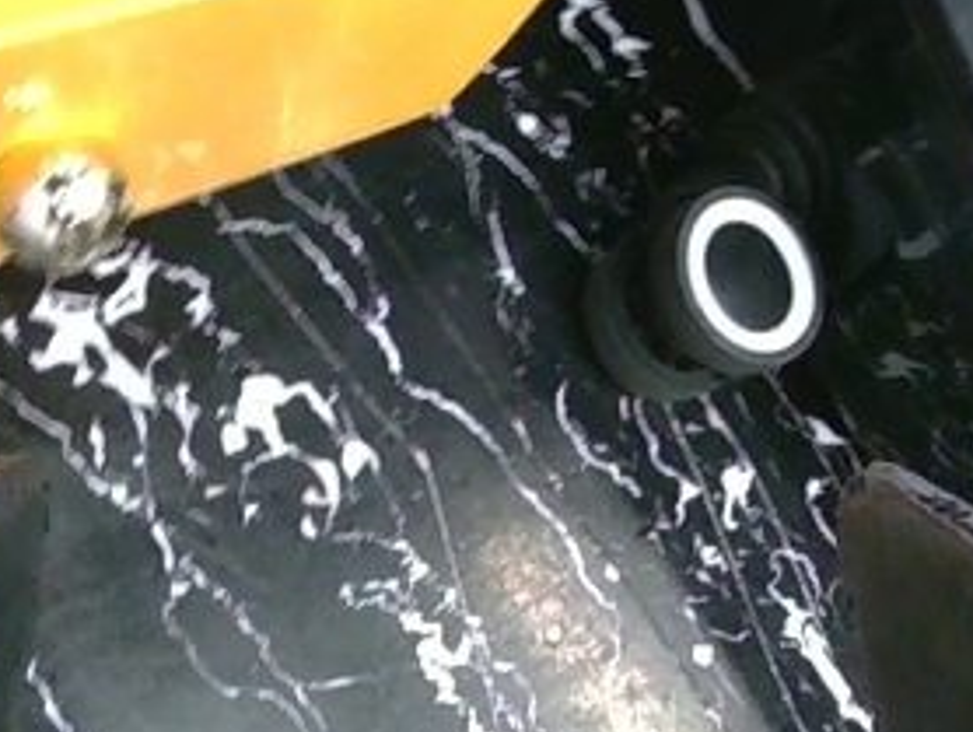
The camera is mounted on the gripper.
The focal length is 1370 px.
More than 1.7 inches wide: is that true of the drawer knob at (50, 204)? No.
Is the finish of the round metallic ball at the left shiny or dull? Shiny
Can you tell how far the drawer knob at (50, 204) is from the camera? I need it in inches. Approximately 8.4 inches.
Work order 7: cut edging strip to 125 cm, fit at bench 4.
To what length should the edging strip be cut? 125 cm
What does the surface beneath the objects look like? Black marble with white veins
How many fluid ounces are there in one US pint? There are 16 US fluid ounces in one US pint.
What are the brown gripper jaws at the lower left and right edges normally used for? They are used for grasping and holding objects.
